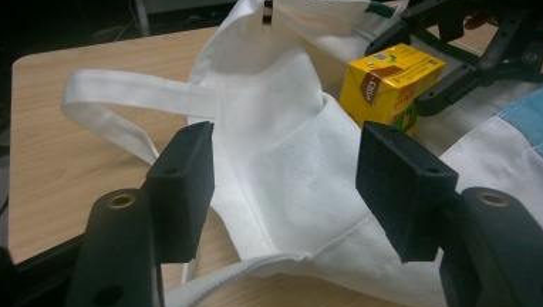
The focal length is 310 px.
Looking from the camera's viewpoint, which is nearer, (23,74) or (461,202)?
(461,202)

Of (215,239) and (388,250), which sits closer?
(388,250)

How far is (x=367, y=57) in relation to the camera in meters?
0.23

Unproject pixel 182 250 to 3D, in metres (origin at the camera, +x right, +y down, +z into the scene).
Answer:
(-0.023, 0.025, 0.080)

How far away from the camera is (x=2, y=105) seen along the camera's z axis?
125.8 cm

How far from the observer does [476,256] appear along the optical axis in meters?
0.06

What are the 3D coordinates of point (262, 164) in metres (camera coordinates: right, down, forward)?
(-0.007, 0.008, 0.235)

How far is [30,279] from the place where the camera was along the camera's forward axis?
0.06 meters

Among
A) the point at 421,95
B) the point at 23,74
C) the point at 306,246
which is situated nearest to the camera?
the point at 306,246

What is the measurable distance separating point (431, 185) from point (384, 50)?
19.2 centimetres

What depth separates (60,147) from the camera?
28.6 centimetres

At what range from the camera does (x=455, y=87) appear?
214mm

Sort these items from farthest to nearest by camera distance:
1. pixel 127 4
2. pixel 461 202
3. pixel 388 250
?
pixel 127 4
pixel 388 250
pixel 461 202

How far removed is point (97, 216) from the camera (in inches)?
2.57

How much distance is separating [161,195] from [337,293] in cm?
17.3

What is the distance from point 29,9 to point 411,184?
1.91 meters

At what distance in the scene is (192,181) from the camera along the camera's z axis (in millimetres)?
80

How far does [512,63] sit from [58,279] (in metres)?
0.26

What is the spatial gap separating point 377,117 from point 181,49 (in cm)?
33.6

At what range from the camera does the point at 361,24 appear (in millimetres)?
267

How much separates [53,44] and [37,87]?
1.52 m

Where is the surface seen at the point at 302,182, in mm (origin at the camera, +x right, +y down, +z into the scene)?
(20, 19, 206)

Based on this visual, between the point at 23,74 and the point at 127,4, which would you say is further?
the point at 127,4
